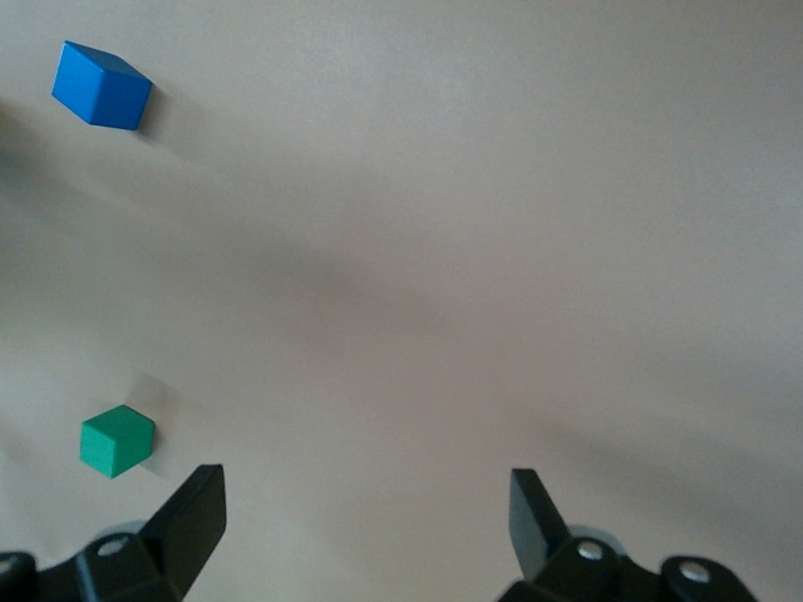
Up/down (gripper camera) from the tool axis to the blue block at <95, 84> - up
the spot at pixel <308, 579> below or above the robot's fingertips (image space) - below
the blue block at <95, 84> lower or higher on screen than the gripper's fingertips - higher
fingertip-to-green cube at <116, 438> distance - 44.6 cm
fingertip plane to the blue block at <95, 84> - 26.7 cm
